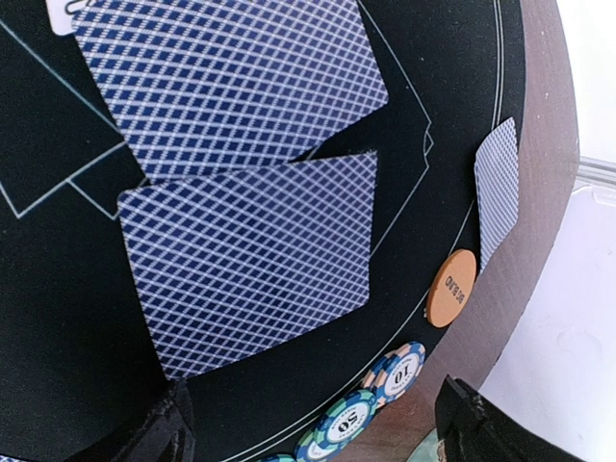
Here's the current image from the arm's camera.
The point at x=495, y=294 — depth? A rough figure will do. Depth: 24 centimeters.
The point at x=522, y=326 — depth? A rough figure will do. Depth: 37 centimeters.
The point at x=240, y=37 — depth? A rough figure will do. Depth: 8 centimeters.
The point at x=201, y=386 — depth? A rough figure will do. Depth: 10 centimeters.
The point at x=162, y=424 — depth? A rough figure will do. Depth: 7 centimeters.
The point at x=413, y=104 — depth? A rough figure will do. Depth: 12 centimeters.
